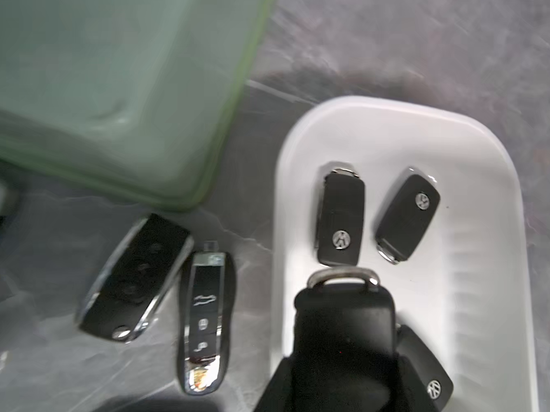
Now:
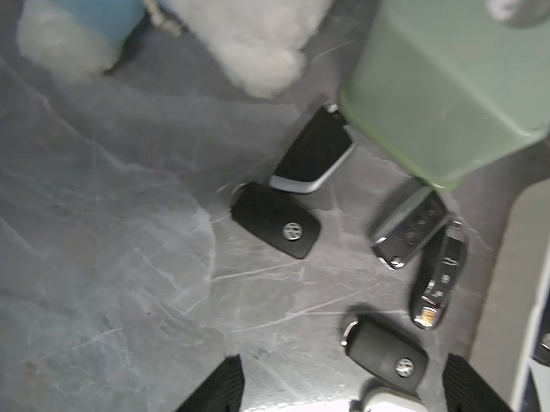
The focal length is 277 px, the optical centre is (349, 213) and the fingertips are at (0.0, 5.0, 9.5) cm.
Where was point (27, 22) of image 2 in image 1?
out of view
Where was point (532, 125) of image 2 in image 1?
[98, 113]
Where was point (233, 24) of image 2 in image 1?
out of view
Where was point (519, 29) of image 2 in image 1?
out of view
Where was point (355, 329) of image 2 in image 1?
out of view
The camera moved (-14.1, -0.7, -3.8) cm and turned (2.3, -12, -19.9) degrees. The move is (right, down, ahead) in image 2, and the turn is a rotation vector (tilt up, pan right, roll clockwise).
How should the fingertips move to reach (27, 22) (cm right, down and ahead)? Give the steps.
Match in image 1: out of view, so can't triangulate
Depth ≈ 15.4 cm
Right of the camera ≈ -18.0 cm
Down from the camera ≈ -10.1 cm
Offset = (right, down, depth) − fingertips = (-18.0, -10.1, 15.4) − (0.0, 5.0, 9.5) = (-18.0, -15.1, 5.9) cm
Is that point where the fingertips would close? no
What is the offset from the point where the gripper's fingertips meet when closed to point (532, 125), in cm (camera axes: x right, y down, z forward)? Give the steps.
Match in image 1: (98, 113)
Lens distortion: small
Without the rotation = (98, 113) rotated by (-2.3, 12, 19.9) degrees = (228, 79)
Disparity in x = 228 − 532 = -304 px
Pixels from centre = 228 − 349 = -121 px
Depth = (focal length × move right − pixels from centre × move ahead) / disparity = (277 × (-14.1) − (-121) × (-3.8)) / (-304) = (-3905.7 − 459.8) / (-304) = -4365.5 / (-304) = 14.4 cm
Right of the camera ≈ 9.6 cm
Down from the camera ≈ -4.3 cm
Offset = (right, down, depth) − fingertips = (9.6, -4.3, 14.4) − (0.0, 5.0, 9.5) = (9.6, -9.3, 4.9) cm
Is that point where the fingertips would close? no
